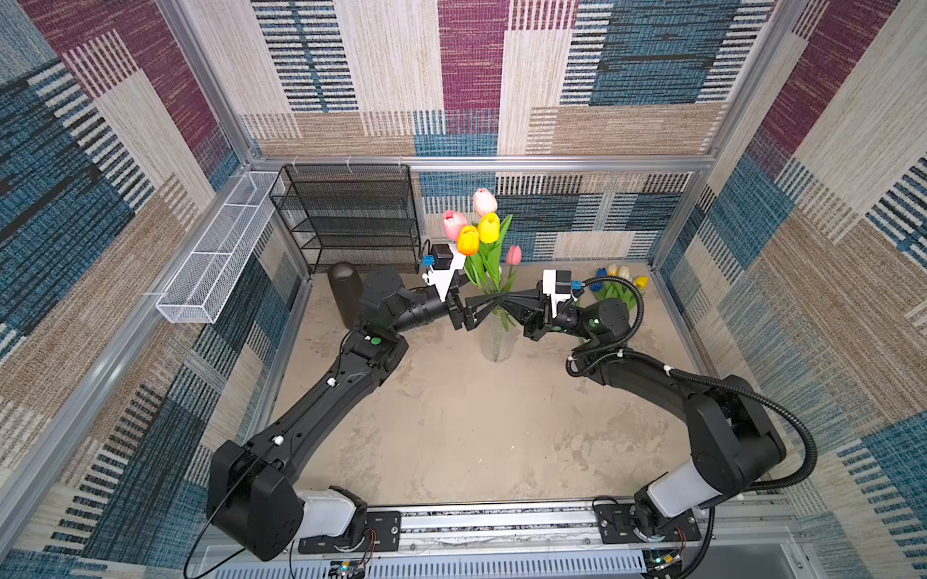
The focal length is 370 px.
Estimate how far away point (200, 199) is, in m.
0.795
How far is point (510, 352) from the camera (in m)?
1.018
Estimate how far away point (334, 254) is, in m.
1.215
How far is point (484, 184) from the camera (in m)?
1.059
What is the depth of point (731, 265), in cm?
93.8
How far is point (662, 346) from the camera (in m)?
1.041
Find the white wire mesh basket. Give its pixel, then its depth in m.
(196, 290), 0.714 m
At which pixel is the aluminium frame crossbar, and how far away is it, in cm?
(700, 163), 99.2 cm
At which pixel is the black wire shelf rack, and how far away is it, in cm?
(362, 216), 113.0 cm
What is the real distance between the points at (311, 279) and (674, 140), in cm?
116.3
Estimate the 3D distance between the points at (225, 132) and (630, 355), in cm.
102.0
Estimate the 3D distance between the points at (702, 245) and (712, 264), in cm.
7.1
